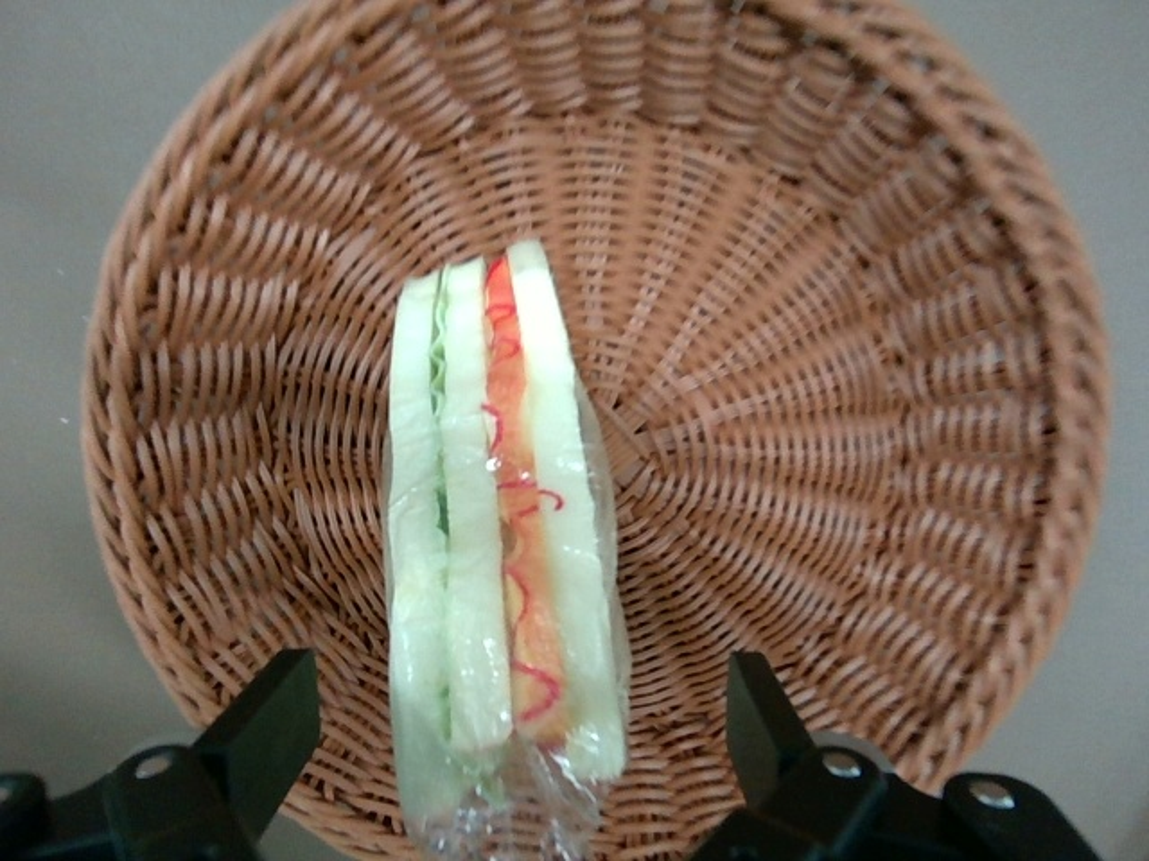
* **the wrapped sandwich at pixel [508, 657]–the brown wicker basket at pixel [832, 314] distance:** 157 mm.
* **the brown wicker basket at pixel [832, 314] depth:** 231 mm.
